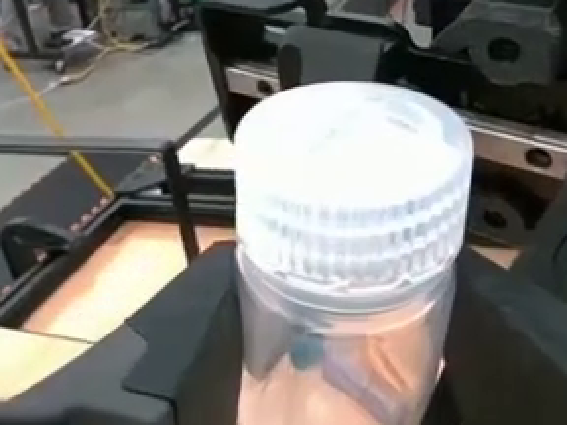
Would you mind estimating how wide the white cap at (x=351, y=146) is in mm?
30 mm
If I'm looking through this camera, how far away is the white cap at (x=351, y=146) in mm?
84 mm
